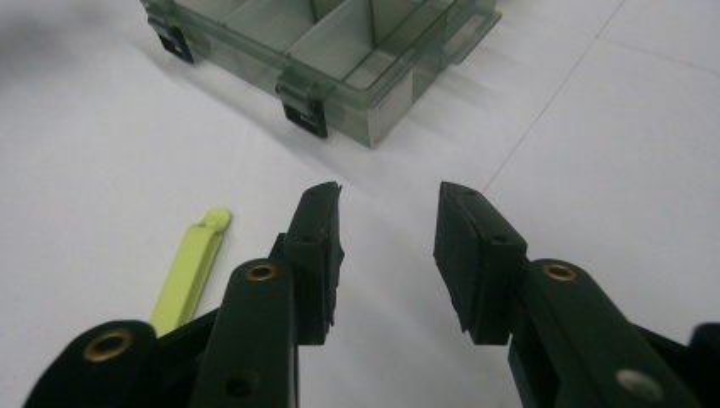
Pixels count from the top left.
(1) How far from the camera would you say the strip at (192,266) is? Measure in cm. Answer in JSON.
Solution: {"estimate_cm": 16.0}
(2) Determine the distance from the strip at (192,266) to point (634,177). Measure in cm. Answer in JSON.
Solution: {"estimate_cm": 19.9}
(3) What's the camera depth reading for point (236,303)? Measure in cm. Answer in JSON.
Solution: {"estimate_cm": 6.3}
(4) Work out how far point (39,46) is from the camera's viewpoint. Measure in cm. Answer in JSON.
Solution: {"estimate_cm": 28.6}
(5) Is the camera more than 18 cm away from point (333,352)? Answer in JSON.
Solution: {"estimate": false}
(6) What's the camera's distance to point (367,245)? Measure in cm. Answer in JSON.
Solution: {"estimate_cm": 16.5}
